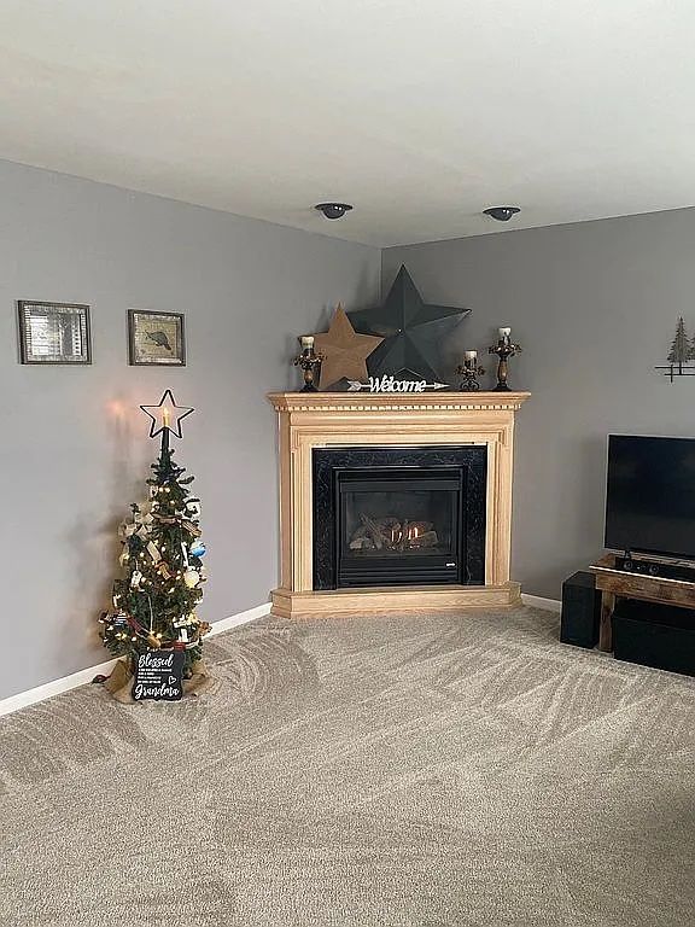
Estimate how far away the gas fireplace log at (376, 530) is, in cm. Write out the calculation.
Edges: (367, 515), (376, 549)
Physical span ≈ 23.9 cm
Span in pixels = sqrt((376 - 367)^2 + (549 - 515)^2) = 35 px
Focal length ≈ 780 px
Distance = focal length * physical span / span in pixels = 780 * 23.9 / 35 = 532.6 cm
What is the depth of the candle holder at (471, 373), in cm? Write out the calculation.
Edges: (471, 350), (471, 391)
Physical span ≈ 27.5 cm
Span in pixels = 391 - 350 = 41 px
Distance = focal length * physical span / span in pixels = 780 * 27.5 / 41 = 523.2 cm
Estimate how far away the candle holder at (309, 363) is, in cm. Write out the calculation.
Edges: (312, 335), (303, 392)
Physical span ≈ 36.7 cm
Span in pixels = sqrt((312 - 303)^2 + (392 - 335)^2) = 58 px
Distance = focal length * physical span / span in pixels = 780 * 36.7 / 58 = 493.6 cm
